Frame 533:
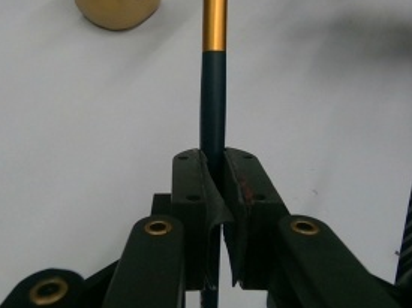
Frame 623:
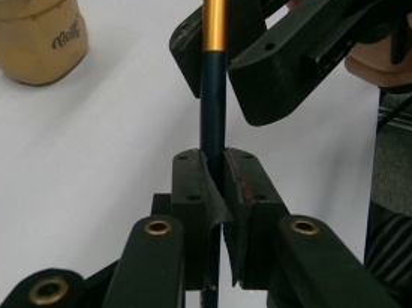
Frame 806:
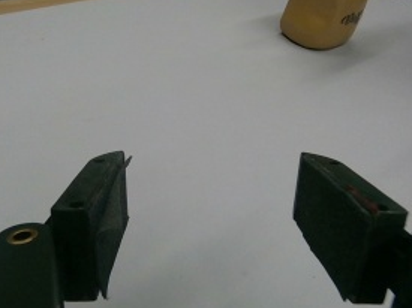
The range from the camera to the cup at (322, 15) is 0.335 m.
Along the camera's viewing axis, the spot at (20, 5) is 0.400 m out.
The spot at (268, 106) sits 0.274 m from the camera.
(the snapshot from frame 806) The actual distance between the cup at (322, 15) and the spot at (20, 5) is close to 0.363 m.
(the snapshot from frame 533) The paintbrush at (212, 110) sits 0.088 m from the camera.
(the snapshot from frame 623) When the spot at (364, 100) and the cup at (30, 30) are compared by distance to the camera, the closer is the cup at (30, 30).
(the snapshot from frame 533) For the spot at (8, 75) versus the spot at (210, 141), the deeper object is the spot at (8, 75).
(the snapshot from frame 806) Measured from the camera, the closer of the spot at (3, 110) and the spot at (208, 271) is the spot at (208, 271).
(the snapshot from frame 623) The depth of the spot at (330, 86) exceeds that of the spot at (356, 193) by 0.067 m.
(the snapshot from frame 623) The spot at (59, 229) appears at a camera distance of 0.194 m.
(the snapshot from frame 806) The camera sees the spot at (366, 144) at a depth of 0.255 m.
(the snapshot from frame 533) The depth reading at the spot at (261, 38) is 0.318 m.
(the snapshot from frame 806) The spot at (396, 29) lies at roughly 0.437 m from the camera.
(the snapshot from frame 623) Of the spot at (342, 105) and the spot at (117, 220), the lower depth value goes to the spot at (117, 220).
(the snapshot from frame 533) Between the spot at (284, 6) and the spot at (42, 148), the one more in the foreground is the spot at (42, 148).
